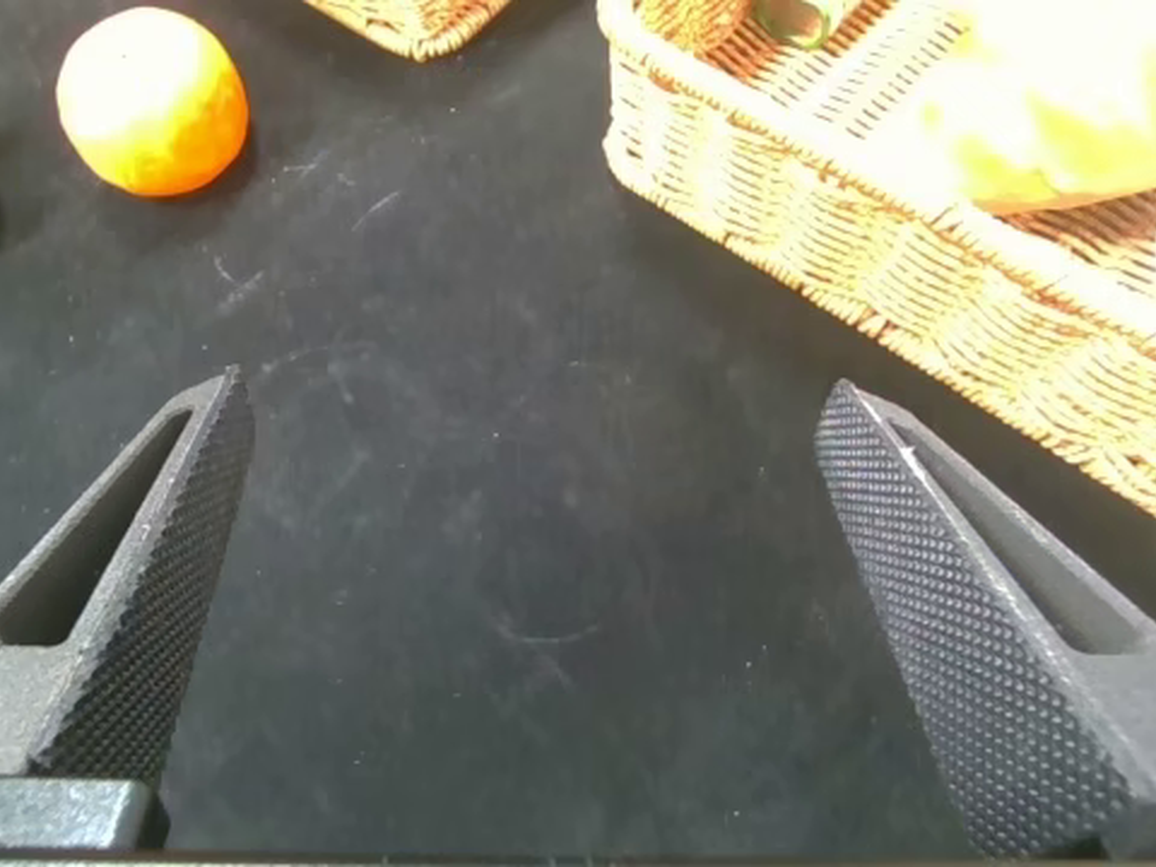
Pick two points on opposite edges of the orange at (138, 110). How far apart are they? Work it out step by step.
Actual size ≈ 7.2 cm
Edges: (75, 147), (229, 59)
Size in the image = √((229 - 75)² + (147 - 59)²) = 177 px
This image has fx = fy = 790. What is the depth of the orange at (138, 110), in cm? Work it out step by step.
Distance = focal length × actual size / size in the image = 790 × 7.2 / 177 = 32.1 cm
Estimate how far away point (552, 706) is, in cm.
23.9
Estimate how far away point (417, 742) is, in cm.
24.2
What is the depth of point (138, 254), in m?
0.335
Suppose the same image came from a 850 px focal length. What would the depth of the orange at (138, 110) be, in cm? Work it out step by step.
Distance = focal length × actual size / size in the image = 850 × 7.2 / 177 = 34.6 cm
